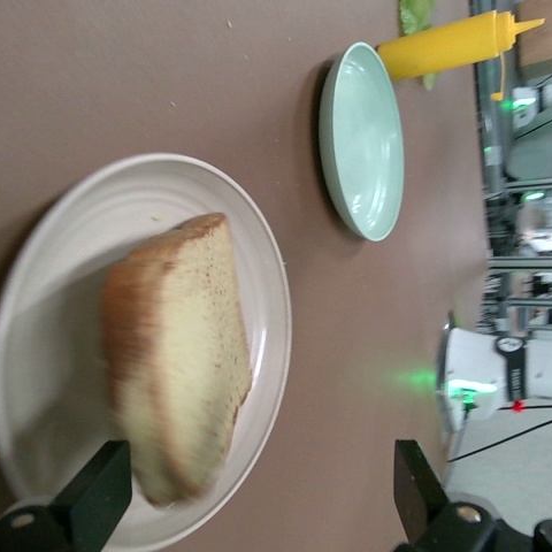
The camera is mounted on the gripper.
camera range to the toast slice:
0.183m.
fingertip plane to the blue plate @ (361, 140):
0.357m.
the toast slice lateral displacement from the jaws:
0.037m to the left.
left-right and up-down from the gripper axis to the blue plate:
0.088m to the right and 0.190m up.
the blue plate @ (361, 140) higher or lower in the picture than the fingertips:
Higher.
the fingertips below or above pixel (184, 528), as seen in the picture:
Above.
